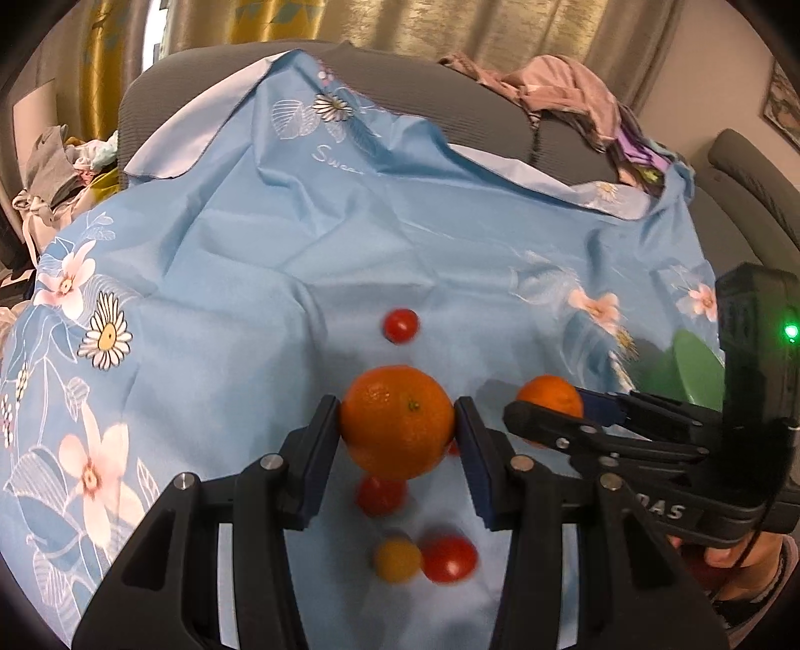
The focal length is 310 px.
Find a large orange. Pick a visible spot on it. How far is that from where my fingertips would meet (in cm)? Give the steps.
Where the fingertips would meet: pixel (400, 406), depth ~ 13.1 cm
Large orange: pixel (398, 418), depth ~ 9.8 cm
Forward = object depth - fingertip depth = 9.8 - 13.1 = -3.3 cm
Right of the fingertips ~ -0.1 cm
Down from the fingertips ~ -0.5 cm
Straight-line distance = sqrt(forward**2 + right**2 + down**2) = sqrt((-3.3)**2 + (-0.1)**2 + (-0.5)**2) = 3.3 cm
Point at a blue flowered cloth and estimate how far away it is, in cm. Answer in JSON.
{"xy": [193, 319], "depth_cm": 17.9}
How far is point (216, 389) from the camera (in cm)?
16.5
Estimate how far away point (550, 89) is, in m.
0.41
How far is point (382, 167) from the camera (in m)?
0.42
